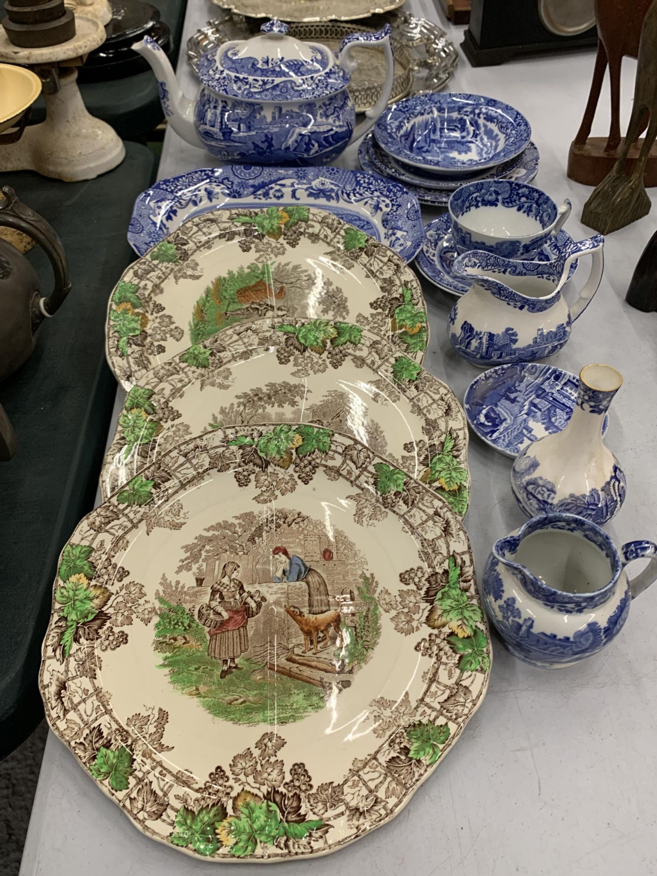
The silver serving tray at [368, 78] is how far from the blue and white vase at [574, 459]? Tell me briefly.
Roughly 668 mm.
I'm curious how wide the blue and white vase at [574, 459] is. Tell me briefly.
Around 73 mm, I'd say.
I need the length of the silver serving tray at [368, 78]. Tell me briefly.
Estimated 318 mm.
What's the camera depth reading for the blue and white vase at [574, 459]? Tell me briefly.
It's about 817 mm away.
